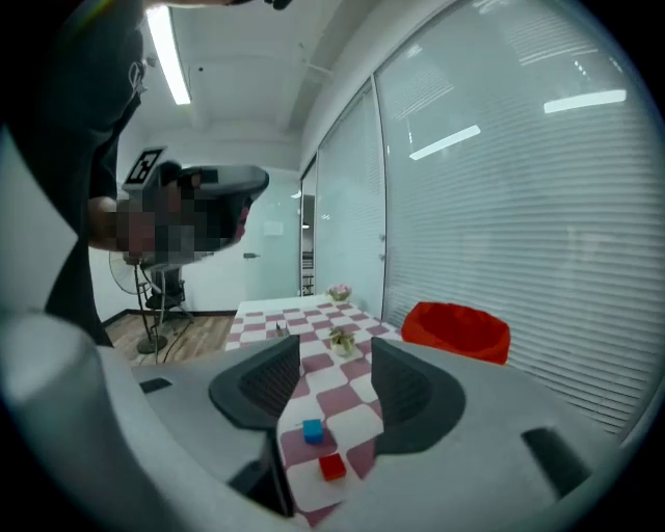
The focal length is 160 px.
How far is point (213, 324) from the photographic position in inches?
76.30

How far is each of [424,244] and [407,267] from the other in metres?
0.125

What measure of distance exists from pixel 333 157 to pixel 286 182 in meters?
1.458

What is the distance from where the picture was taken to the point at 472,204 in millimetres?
380

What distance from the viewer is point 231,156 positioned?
7.098 feet

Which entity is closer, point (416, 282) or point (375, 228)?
point (416, 282)

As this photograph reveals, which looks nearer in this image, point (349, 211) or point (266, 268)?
point (349, 211)

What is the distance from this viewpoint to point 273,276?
246.7 cm

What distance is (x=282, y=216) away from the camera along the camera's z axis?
97.39 inches

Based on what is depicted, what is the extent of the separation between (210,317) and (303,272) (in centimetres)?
179.9

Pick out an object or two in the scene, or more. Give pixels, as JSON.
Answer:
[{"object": "blue block", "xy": [313, 429]}, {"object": "red block", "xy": [331, 467]}]

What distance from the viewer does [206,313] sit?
2.122 m

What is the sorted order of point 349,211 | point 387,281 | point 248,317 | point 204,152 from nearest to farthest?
point 248,317, point 387,281, point 349,211, point 204,152

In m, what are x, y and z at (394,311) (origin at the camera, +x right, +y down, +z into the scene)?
(0.292, 0.236, 0.702)

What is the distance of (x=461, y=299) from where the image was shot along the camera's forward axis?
42.0cm

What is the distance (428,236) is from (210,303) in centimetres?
297.0

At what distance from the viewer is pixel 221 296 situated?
2.190m

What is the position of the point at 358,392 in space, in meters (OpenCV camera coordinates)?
(0.057, 0.291, 0.287)
